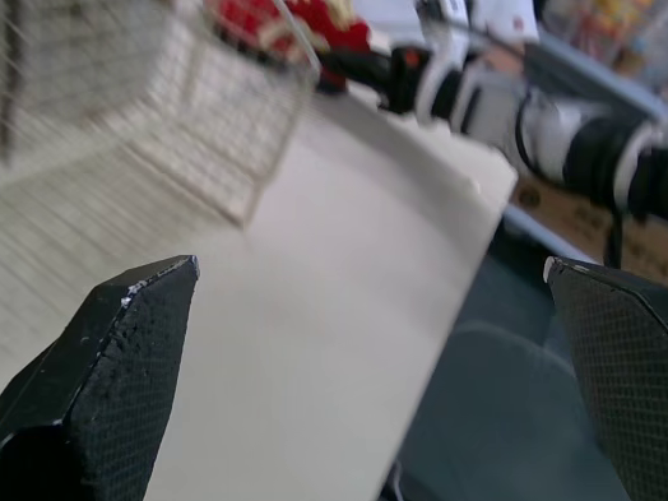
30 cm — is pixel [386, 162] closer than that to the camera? No
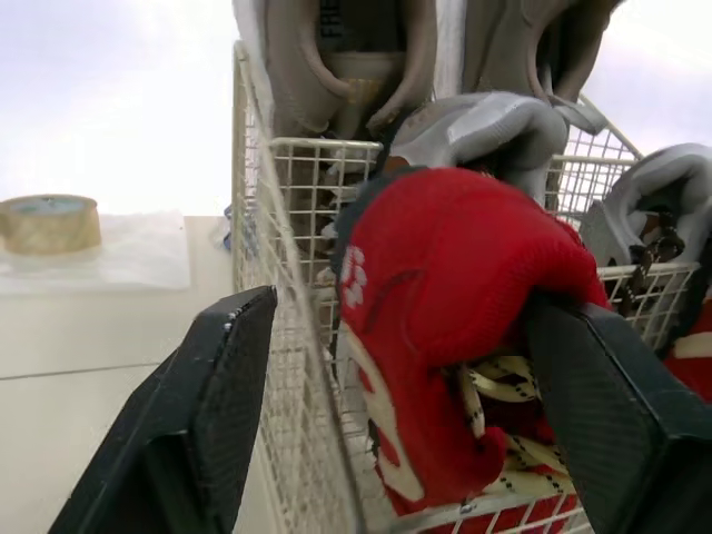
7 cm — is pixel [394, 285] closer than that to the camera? No
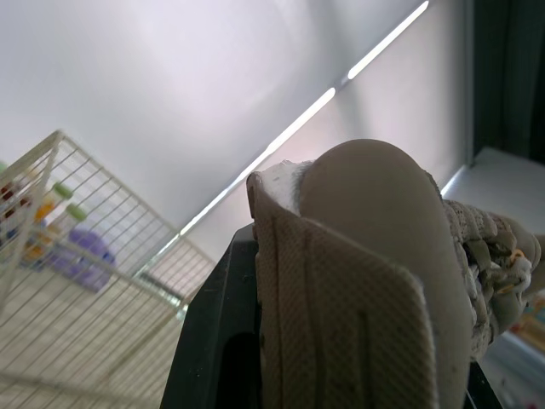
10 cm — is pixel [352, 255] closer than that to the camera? Yes
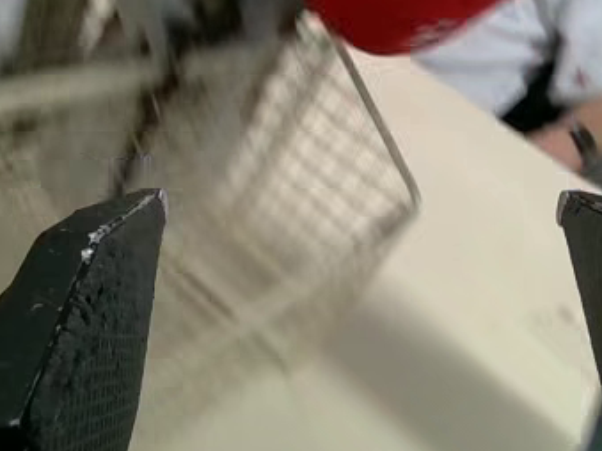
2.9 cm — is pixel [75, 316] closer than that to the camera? No
